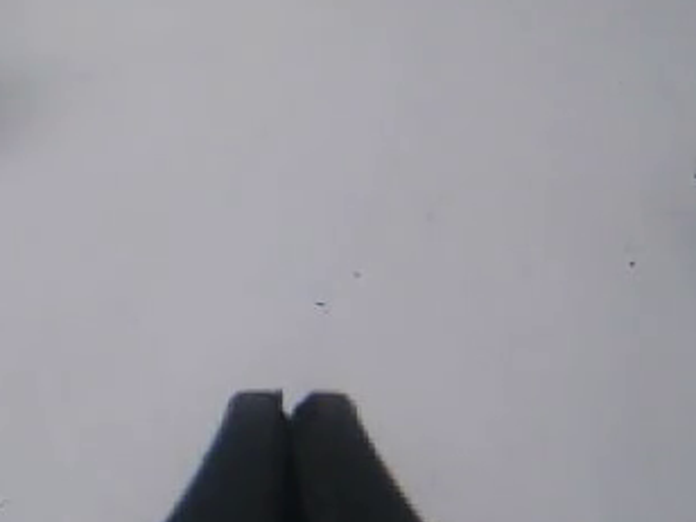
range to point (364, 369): 308 mm
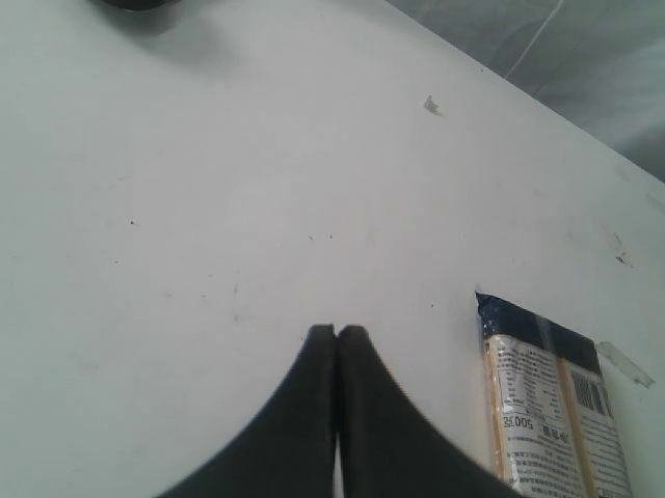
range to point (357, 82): 487 mm
